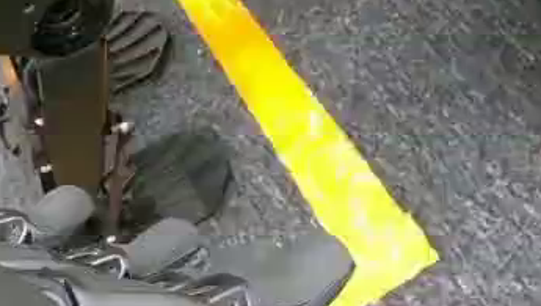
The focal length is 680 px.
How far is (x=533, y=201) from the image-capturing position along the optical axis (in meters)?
0.605

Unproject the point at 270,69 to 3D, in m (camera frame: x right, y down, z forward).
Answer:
(-0.002, -0.084, 0.689)

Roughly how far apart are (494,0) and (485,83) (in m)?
0.084

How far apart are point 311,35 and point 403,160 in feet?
0.512

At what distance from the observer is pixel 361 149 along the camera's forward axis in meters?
0.646

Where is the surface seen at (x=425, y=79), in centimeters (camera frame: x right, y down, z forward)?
(13.9, -6.9, 65.6)

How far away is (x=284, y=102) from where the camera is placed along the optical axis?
0.674 metres

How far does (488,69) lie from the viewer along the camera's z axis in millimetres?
646

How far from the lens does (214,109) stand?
0.685 meters

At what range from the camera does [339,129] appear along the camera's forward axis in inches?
25.81

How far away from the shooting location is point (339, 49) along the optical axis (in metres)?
0.682

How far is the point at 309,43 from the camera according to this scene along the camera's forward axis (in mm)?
690

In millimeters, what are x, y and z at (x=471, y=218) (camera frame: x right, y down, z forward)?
(162, 53, 610)

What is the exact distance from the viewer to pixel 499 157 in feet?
2.038
